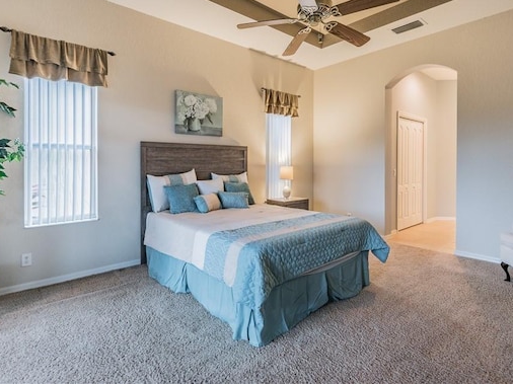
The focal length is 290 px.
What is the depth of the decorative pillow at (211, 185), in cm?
381.6
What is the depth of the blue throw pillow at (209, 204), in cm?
345.7
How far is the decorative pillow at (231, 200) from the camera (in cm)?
370.1
